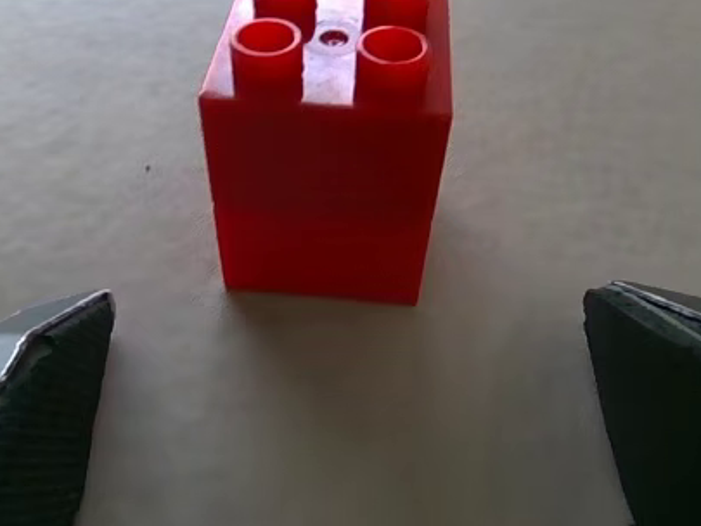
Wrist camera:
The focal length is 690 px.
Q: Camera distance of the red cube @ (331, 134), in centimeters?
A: 8.7 cm.
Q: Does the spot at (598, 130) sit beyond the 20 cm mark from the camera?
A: Nope.
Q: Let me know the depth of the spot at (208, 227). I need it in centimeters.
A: 11.8 cm.
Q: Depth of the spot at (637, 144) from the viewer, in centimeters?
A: 13.5 cm.
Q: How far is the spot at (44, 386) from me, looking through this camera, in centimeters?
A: 7.4 cm.
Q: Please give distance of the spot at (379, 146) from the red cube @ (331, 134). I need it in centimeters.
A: 0.6 cm.
